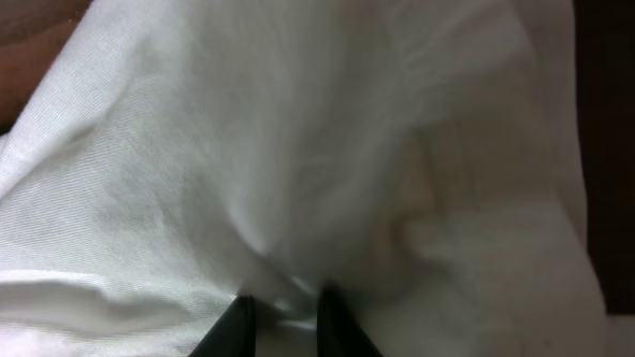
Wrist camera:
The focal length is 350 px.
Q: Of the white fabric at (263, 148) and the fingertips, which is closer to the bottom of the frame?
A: The fingertips.
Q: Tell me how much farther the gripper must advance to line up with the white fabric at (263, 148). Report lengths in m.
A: 0.014m.
